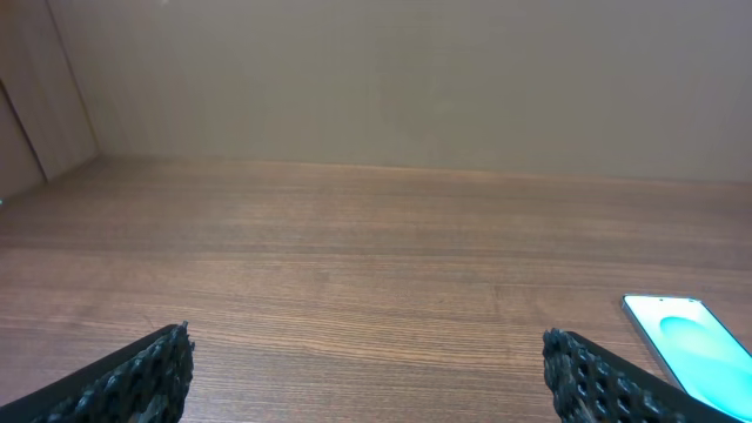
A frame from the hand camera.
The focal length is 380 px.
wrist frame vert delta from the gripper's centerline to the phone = down 16.1 centimetres
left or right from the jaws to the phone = right
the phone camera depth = 29.6 centimetres
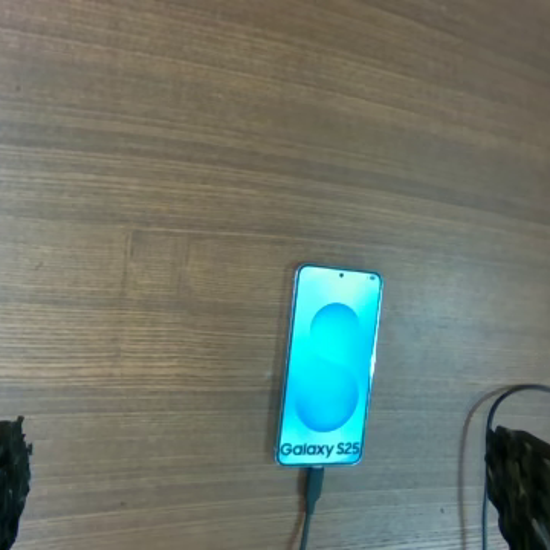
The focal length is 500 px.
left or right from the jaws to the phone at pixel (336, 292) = right
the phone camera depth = 36.3 centimetres
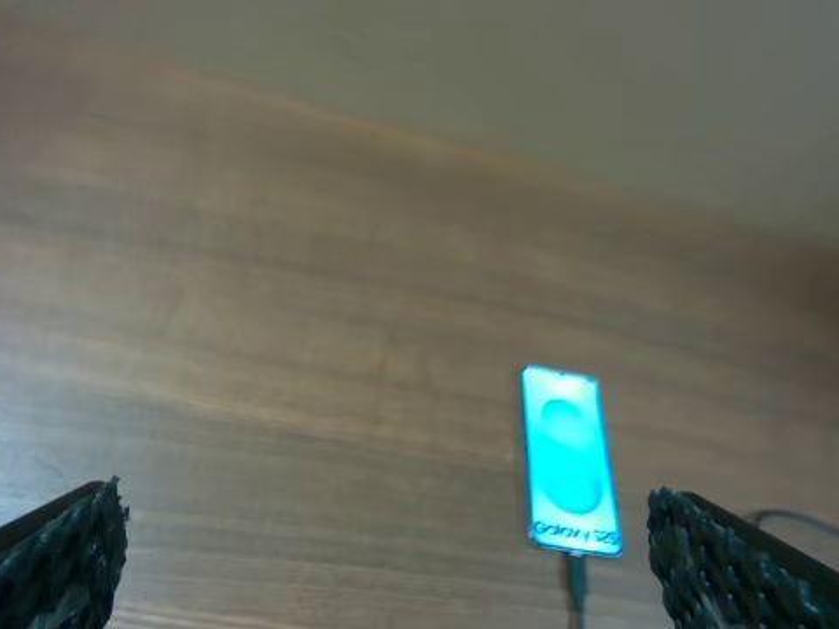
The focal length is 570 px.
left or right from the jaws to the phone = right
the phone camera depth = 42.2 centimetres
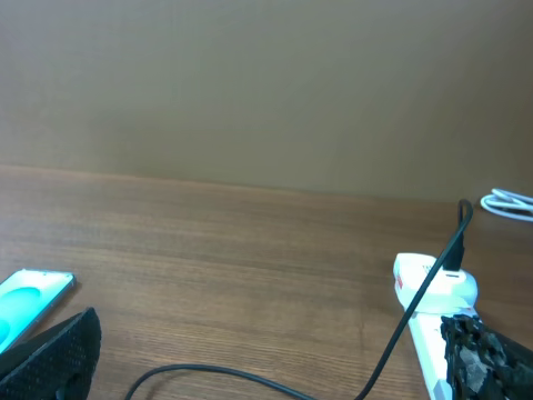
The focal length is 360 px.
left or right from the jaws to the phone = left
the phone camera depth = 32.8 centimetres
